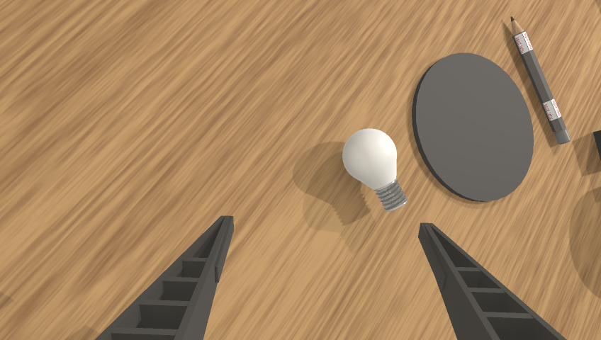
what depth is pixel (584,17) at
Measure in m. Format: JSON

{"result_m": 0.353}

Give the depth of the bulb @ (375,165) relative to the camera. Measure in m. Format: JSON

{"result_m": 0.224}

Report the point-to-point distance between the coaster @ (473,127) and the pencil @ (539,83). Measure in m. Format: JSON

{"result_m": 0.072}

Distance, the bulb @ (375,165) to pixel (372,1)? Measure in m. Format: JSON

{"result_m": 0.113}

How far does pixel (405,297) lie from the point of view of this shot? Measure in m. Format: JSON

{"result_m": 0.249}

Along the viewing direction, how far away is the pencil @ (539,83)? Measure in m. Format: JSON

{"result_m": 0.310}

